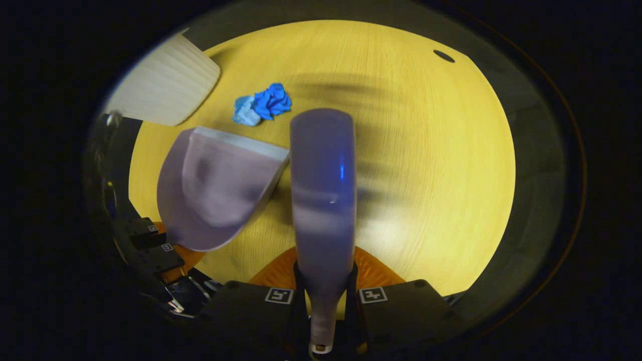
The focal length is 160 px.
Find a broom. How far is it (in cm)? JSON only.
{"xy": [322, 190], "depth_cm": 7.8}
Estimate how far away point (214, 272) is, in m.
0.217
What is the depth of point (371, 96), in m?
0.168
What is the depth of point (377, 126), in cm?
16.7
